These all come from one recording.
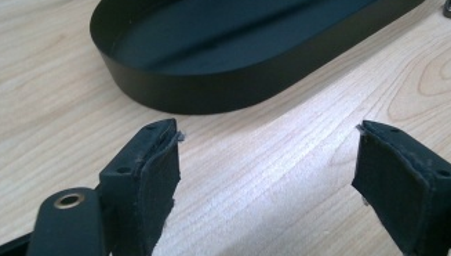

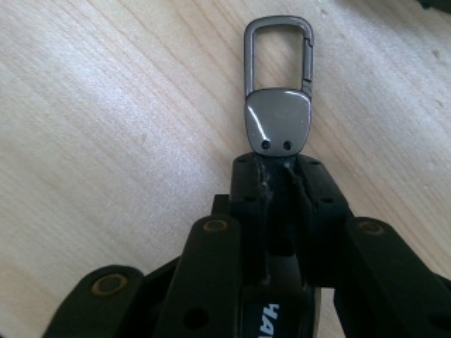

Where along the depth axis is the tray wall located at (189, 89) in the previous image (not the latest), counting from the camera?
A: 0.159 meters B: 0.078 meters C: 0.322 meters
A
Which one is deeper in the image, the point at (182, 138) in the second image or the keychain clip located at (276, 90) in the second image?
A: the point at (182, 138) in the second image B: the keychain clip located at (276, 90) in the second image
A
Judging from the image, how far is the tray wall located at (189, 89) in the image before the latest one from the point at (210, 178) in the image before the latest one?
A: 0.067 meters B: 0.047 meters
B
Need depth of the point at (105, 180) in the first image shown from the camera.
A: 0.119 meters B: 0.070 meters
B
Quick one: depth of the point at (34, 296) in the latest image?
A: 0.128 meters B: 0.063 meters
A
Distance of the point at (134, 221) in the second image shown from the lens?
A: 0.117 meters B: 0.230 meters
A
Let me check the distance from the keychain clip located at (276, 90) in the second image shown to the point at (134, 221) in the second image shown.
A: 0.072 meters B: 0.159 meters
A
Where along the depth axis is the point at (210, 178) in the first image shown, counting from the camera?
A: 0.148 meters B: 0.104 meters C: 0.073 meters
A
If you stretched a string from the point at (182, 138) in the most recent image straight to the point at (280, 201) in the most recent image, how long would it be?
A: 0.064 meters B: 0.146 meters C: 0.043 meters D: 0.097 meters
C
